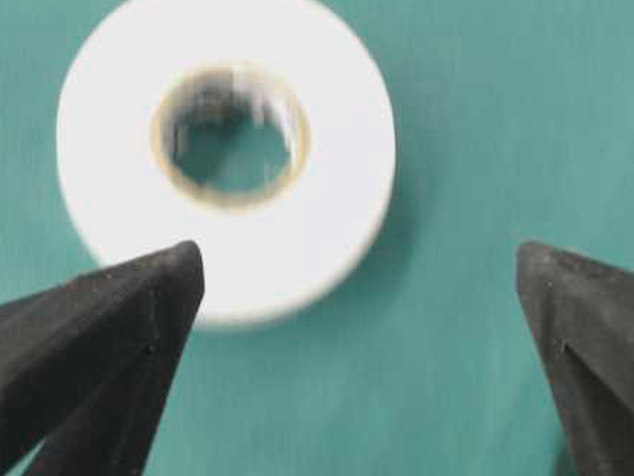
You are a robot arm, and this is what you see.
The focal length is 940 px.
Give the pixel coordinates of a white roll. 122,151
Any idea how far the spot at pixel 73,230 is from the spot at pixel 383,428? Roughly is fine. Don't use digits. Nine centimetres.
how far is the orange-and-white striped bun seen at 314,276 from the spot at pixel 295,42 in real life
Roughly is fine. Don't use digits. Not visible.
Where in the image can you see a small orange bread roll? Not visible.
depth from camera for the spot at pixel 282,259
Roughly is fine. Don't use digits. Twenty-one centimetres.
